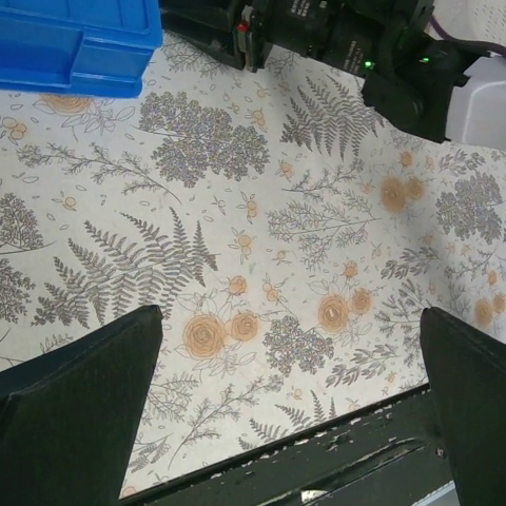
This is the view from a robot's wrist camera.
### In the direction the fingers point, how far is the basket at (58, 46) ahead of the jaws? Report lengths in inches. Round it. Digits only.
9

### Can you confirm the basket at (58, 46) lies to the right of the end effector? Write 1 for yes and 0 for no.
0

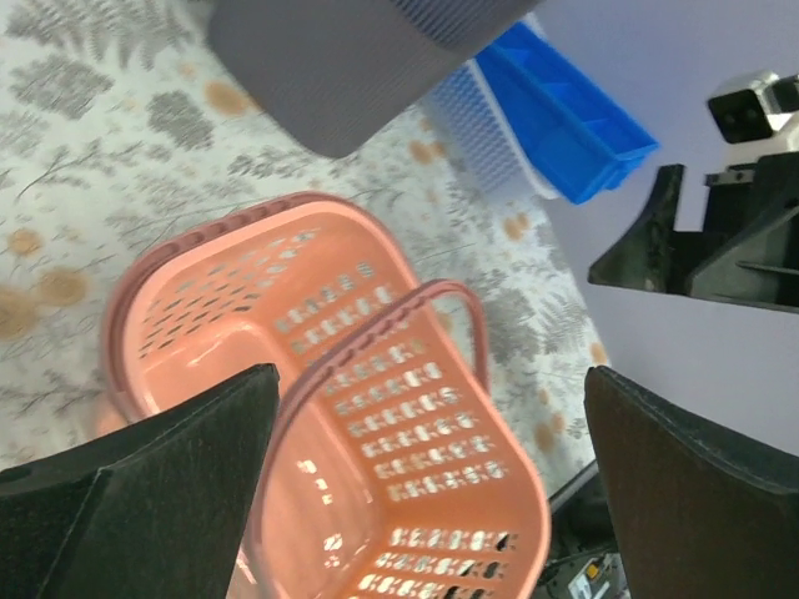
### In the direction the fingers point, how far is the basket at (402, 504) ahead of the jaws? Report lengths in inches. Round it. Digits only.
3

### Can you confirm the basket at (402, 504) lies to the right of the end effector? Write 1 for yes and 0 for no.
0

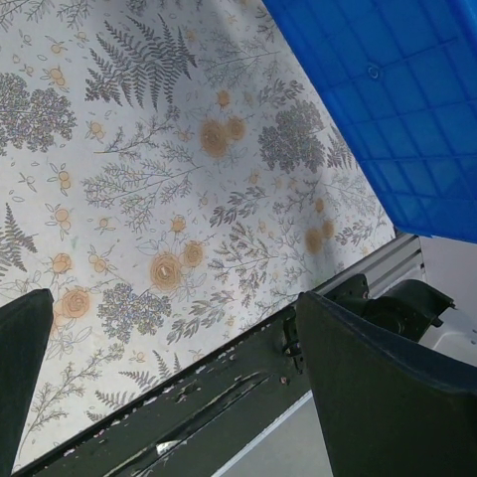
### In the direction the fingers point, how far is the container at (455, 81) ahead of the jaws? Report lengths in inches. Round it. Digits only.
7

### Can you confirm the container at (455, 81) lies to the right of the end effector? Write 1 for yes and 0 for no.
1

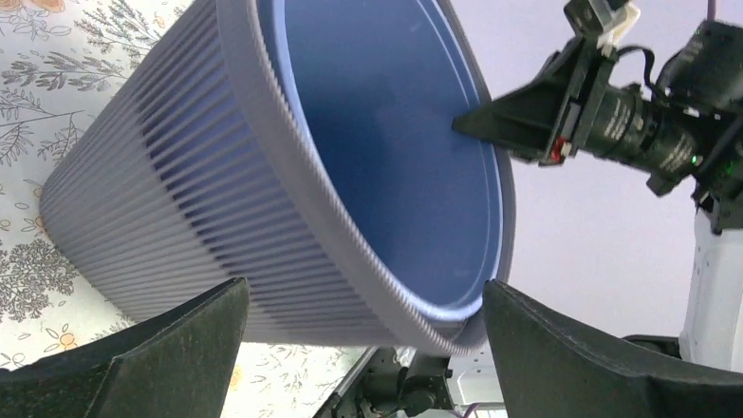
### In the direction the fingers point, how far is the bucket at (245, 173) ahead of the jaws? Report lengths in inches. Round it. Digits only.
2

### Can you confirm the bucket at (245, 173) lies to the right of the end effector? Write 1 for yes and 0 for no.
0

